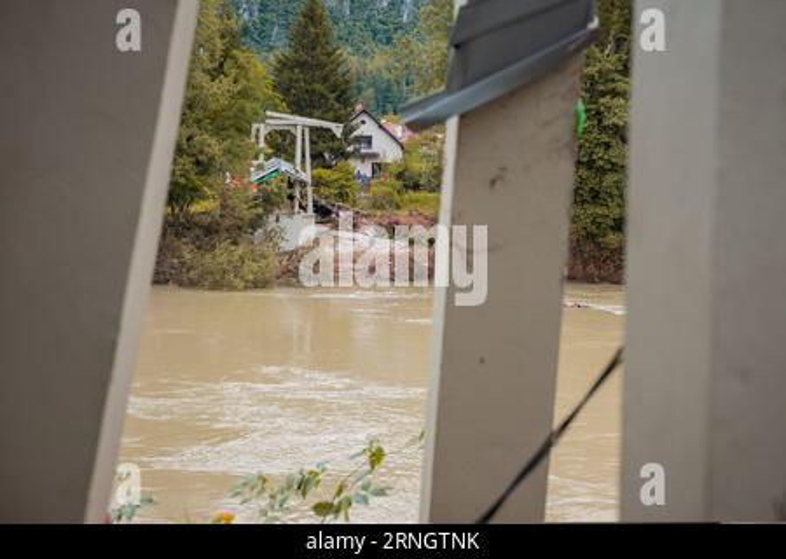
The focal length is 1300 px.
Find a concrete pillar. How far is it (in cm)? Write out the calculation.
Location: (516, 306)
Edges: (474, 519), (530, 86)
Span in the image = √((530 - 474)² + (519 - 86)²) = 437 px
Physical span ≈ 126.0 cm
Distance = focal length · physical span / span in the image = 1300 · 126.0 / 437 = 374.8 cm
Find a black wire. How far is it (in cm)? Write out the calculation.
Location: (551, 441)
Edges: (482, 523), (624, 348)
Span in the image = √((624 - 482)² + (523 - 348)²) = 225 px
Physical span ≈ 64.5 cm
Distance = focal length · physical span / span in the image = 1300 · 64.5 / 225 = 372.7 cm
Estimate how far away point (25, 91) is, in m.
3.53
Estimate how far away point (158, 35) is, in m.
3.55
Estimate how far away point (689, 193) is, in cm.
353.4
